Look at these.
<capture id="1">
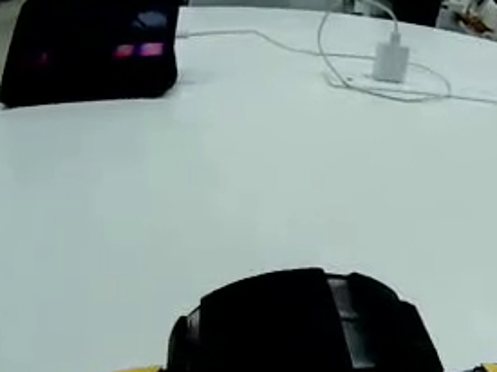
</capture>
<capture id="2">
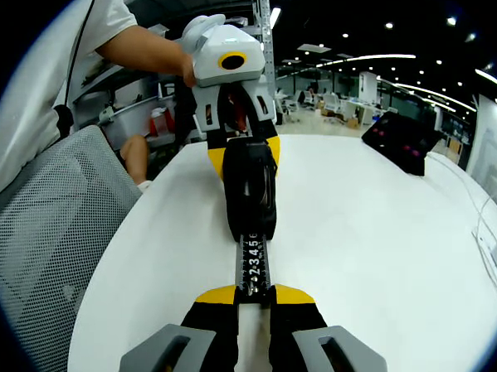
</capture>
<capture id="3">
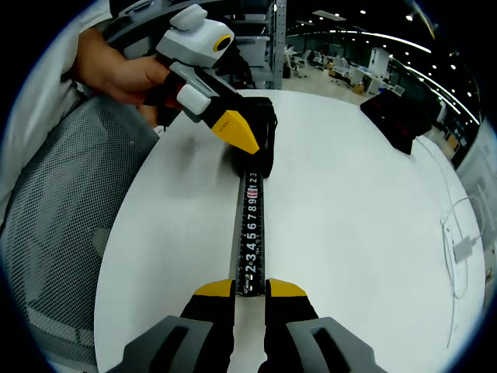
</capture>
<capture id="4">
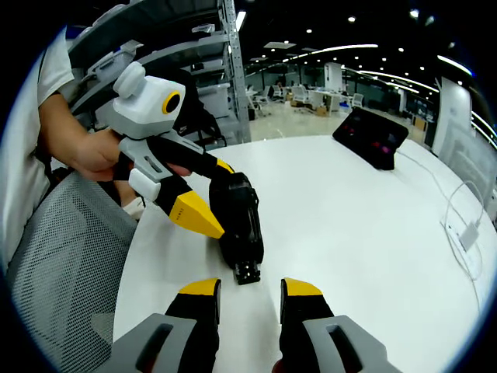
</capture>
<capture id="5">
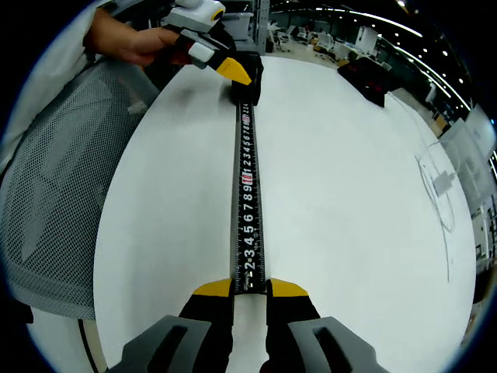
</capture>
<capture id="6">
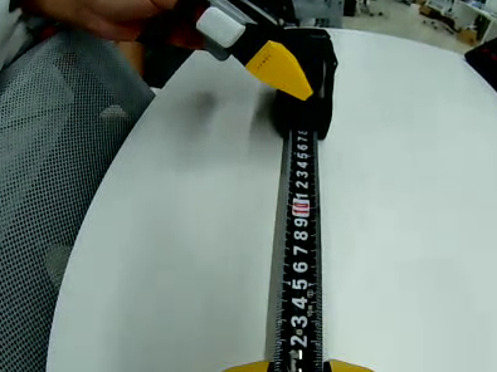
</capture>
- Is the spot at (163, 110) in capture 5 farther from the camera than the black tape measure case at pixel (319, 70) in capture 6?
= Yes.
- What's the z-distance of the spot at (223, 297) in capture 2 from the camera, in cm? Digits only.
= 8
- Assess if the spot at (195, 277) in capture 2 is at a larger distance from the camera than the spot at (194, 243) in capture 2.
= No.
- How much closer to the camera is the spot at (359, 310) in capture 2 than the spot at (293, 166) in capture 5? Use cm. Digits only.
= 9
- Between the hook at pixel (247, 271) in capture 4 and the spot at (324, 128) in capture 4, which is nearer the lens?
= hook at pixel (247, 271) in capture 4
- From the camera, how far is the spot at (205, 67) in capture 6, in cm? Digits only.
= 37
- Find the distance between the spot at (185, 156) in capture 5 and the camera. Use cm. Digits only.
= 18
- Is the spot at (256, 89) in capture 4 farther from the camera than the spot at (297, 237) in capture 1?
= Yes.
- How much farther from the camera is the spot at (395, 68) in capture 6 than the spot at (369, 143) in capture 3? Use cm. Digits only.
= 5
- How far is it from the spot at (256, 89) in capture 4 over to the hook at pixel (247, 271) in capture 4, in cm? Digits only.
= 579
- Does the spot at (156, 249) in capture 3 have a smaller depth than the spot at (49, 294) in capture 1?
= Yes.
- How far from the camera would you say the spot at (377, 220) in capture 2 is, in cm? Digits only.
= 17
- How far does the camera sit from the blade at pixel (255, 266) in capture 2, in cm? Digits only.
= 13
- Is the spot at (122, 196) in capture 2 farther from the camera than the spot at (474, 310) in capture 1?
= Yes.
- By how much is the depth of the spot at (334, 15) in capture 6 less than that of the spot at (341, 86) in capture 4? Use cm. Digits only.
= 306
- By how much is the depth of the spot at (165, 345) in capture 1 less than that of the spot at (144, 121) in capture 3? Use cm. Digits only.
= 7
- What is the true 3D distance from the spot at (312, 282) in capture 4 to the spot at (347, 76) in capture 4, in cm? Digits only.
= 625
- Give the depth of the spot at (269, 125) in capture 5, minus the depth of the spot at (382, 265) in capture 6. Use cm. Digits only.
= 7
